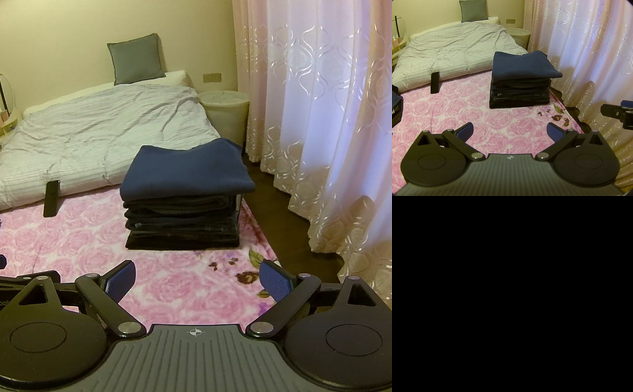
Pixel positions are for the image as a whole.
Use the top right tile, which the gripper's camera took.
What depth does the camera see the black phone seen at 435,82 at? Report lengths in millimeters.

691 mm

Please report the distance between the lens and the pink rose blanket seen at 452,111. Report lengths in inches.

24.2 in

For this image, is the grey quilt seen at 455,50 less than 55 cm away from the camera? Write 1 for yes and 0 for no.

0

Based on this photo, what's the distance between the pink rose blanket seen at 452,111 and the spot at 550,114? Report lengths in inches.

23.2 in

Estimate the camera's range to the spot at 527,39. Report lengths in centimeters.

164.9 cm

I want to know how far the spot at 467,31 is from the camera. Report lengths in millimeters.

1124 mm

